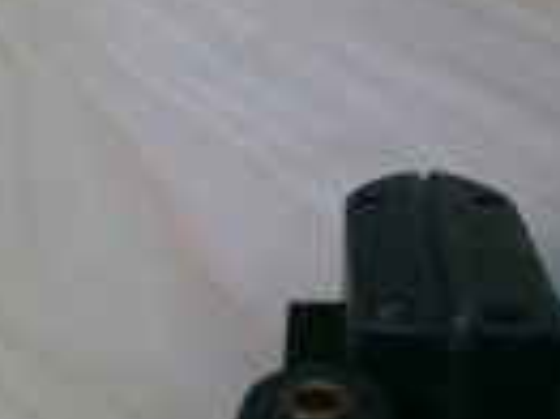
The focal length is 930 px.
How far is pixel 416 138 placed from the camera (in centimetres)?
14.1

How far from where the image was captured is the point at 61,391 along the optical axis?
0.13 m

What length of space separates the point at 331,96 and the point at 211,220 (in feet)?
0.09

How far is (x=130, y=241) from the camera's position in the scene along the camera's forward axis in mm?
140

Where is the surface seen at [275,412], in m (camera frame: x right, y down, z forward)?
(0.000, 0.015, 0.071)

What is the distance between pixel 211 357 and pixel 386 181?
0.04 m

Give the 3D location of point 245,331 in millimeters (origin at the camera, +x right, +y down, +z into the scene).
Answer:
(-5, 17, 132)

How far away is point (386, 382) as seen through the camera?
78 millimetres

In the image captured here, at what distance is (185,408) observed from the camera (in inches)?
5.09

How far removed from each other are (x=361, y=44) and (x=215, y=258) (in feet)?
0.14

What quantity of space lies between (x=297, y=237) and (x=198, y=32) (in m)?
0.04

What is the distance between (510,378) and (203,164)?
76 mm

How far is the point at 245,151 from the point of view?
14.3 cm

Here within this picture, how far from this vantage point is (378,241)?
9.1 cm

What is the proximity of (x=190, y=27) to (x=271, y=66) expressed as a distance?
0.052 feet

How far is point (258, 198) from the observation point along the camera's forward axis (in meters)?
0.14

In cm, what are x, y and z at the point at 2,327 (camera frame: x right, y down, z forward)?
(-4.0, 1.7, 13.7)

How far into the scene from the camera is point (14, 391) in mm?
133
